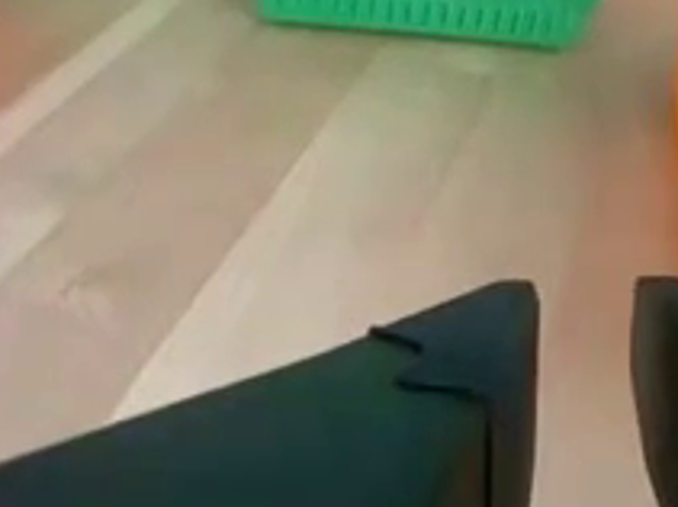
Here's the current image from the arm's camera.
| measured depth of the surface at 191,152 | 364mm. |
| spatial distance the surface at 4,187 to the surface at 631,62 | 261mm. |
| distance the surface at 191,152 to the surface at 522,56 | 154mm. |
